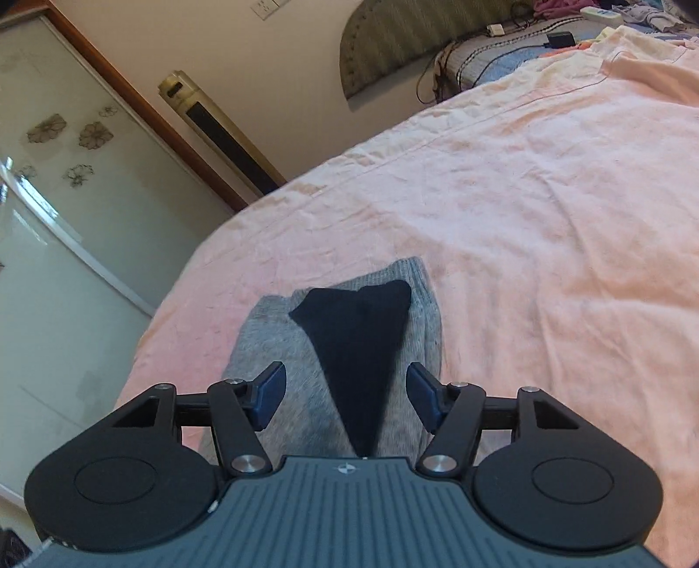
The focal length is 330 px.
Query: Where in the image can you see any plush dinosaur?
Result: not in frame
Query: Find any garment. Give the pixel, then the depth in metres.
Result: (300, 389), 0.206 metres
